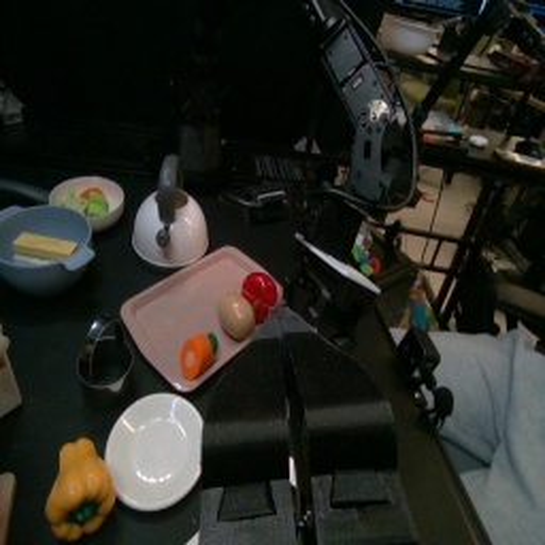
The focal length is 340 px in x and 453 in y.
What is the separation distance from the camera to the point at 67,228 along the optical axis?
0.479 m

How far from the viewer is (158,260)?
0.508 metres

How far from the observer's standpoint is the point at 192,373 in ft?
1.247

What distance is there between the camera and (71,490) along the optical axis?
0.255m
